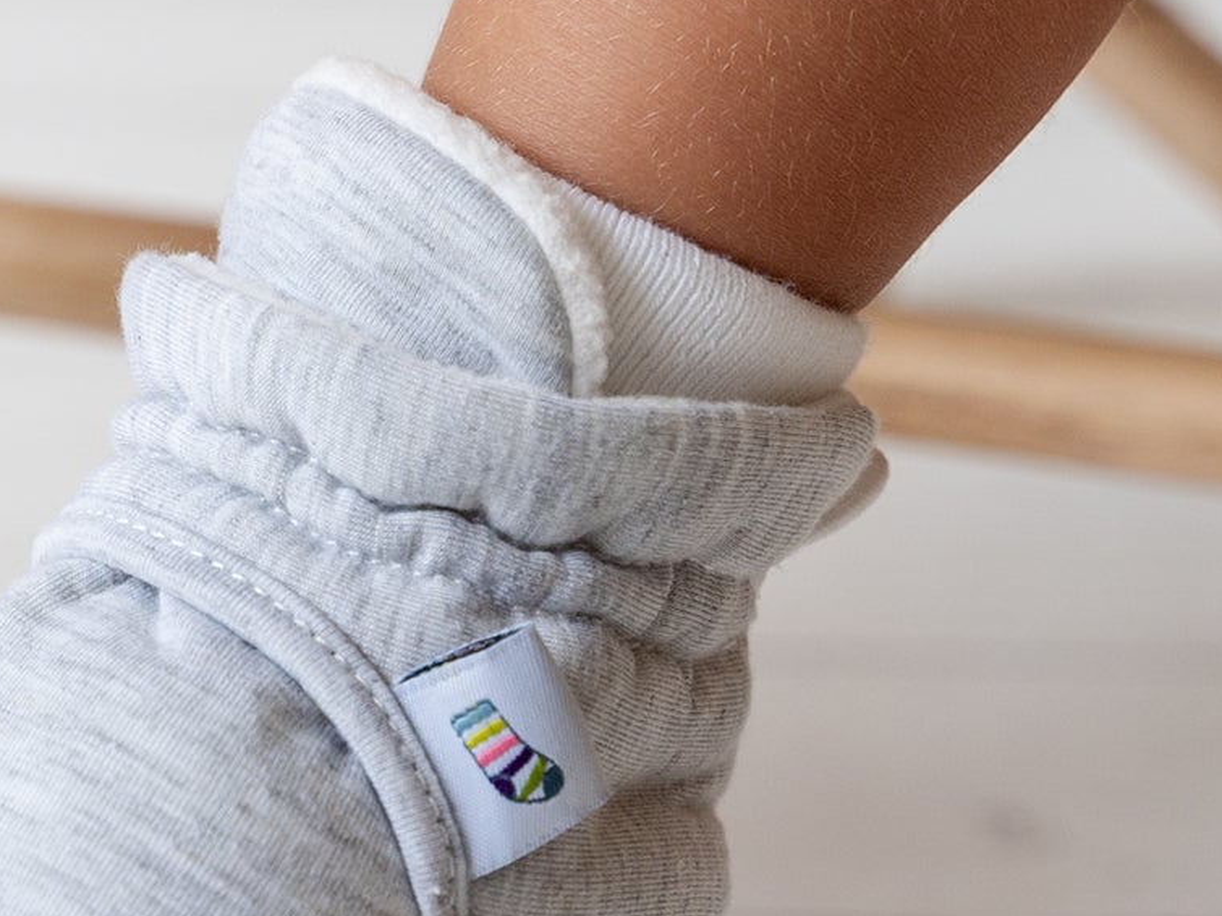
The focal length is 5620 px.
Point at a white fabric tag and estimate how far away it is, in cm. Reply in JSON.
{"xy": [504, 745], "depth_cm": 56.2}
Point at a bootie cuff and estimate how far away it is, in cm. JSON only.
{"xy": [475, 434], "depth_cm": 55.9}
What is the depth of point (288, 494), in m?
0.57
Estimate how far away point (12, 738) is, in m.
0.57
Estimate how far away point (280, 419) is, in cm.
56.8
